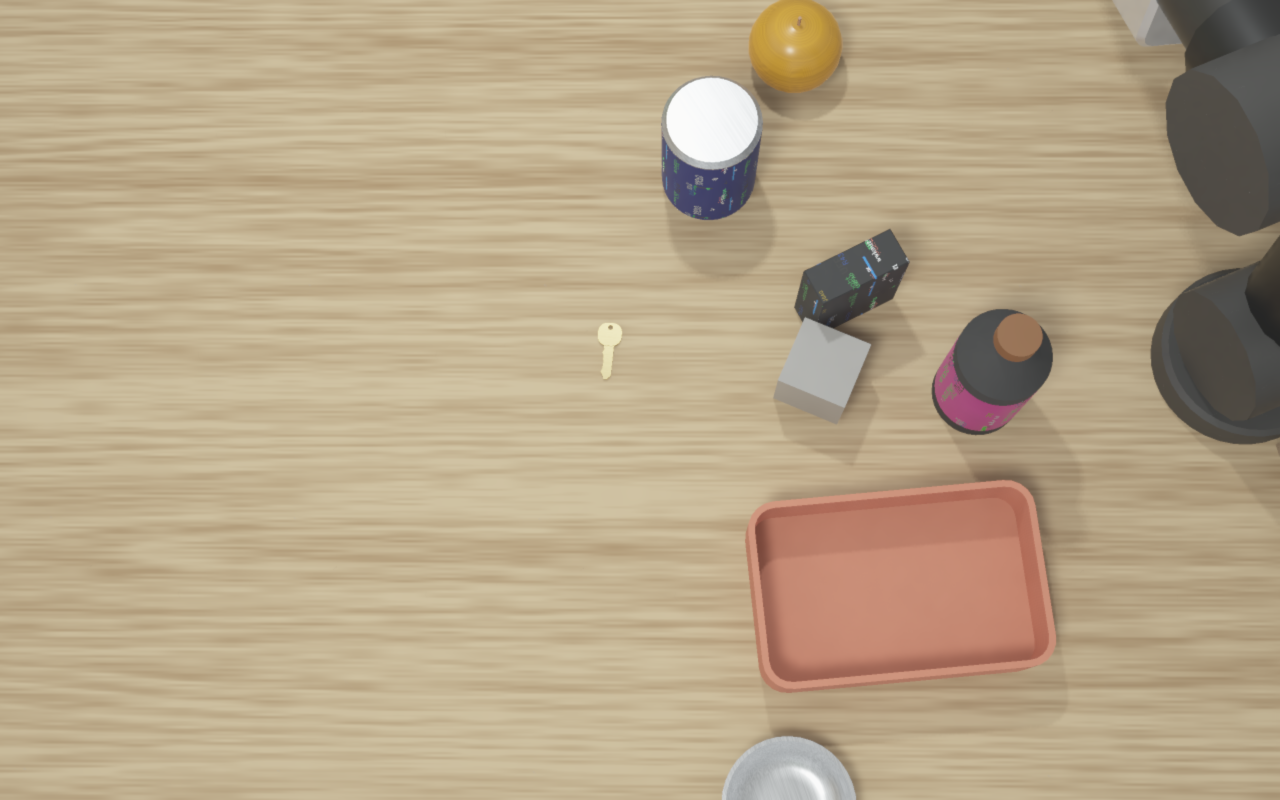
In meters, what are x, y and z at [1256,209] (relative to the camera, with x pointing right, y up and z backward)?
(0.341, 0.105, -0.840)

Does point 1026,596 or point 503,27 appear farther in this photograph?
point 503,27

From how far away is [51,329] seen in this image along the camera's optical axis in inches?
46.76

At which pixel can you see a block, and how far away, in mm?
[821, 370], 1114 mm

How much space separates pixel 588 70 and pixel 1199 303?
50.8 centimetres

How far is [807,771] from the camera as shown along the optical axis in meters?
1.089

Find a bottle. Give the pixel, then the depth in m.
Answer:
(991, 371), 1.039 m

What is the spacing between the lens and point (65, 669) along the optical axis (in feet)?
3.680

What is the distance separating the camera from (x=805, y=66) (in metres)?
1.171

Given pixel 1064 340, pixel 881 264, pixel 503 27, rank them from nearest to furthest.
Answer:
1. pixel 881 264
2. pixel 1064 340
3. pixel 503 27

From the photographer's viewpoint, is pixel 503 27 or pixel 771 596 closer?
pixel 771 596

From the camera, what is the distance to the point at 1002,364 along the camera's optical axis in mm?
1032

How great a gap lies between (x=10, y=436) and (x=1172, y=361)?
2.896ft

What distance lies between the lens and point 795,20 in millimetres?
1168

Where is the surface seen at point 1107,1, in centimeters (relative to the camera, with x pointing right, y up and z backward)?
(38.3, 32.6, -124.2)

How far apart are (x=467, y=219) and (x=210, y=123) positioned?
0.745 ft

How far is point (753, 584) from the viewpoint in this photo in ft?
3.569

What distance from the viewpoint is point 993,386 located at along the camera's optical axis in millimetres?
1045

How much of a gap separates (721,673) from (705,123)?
402 mm
